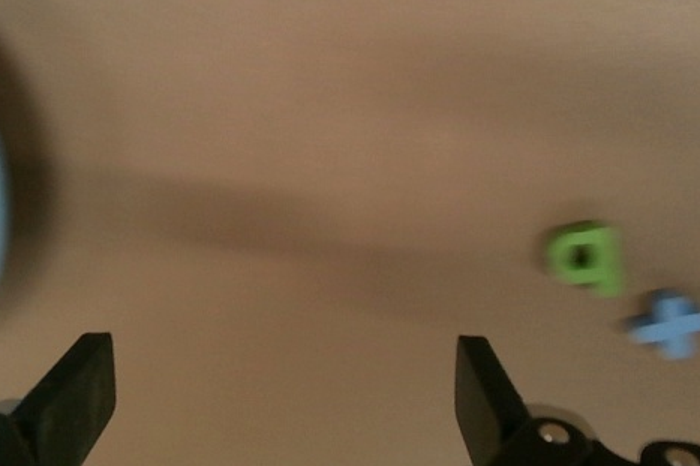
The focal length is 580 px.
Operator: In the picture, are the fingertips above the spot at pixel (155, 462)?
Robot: Yes
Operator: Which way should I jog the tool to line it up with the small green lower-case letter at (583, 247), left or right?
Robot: Right
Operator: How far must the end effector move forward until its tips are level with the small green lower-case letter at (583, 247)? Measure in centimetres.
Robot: 7.8 cm
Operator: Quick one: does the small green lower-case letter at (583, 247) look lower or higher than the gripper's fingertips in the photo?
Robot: Higher
